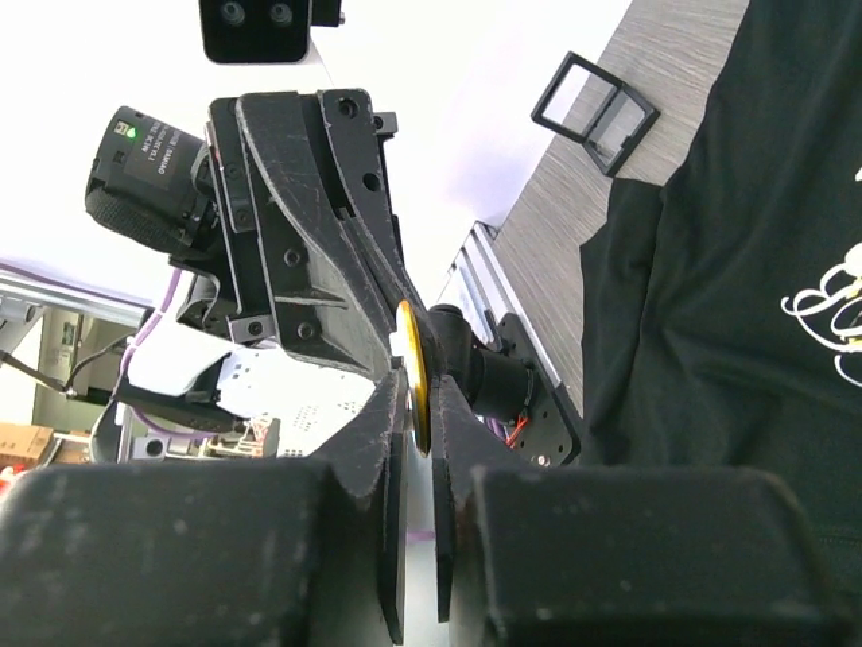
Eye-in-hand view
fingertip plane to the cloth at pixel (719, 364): 10.6 cm
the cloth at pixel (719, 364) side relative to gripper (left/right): Right
